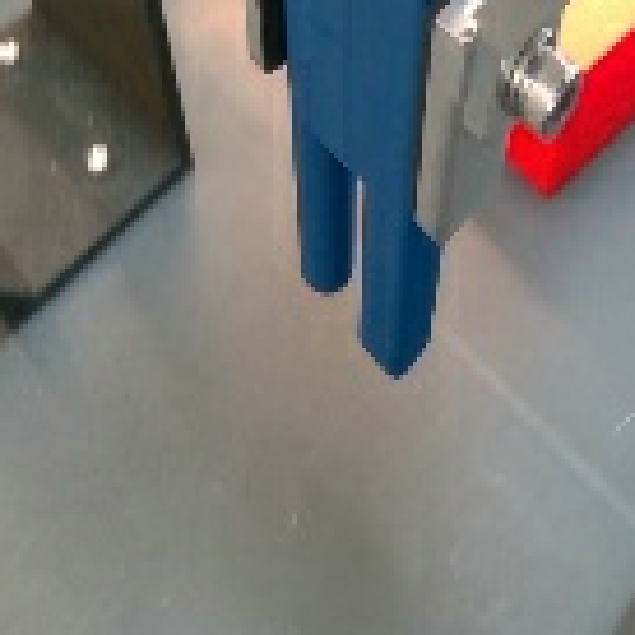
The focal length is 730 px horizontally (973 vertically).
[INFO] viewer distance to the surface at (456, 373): 26.0 cm
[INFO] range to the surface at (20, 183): 30.2 cm
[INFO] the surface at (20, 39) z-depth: 34.2 cm
